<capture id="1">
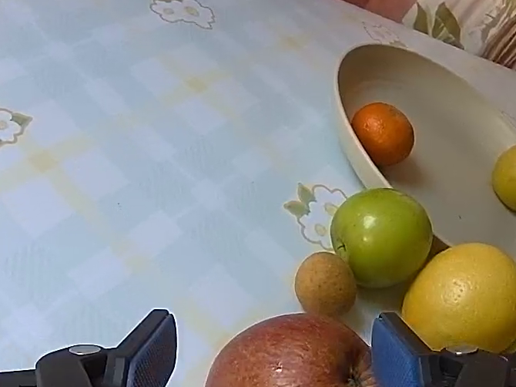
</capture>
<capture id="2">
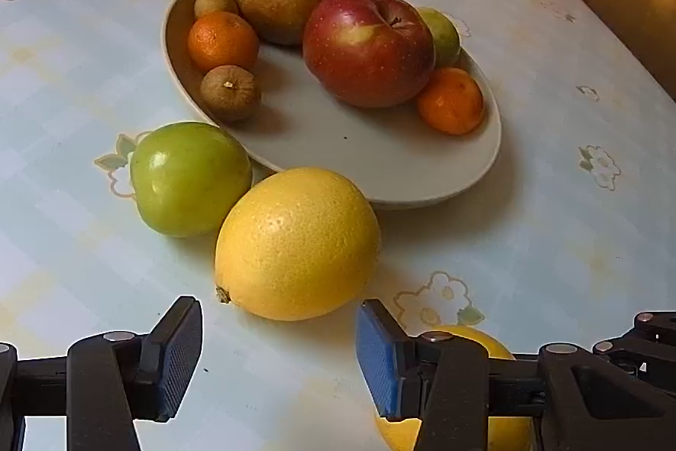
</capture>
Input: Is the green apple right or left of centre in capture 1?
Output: right
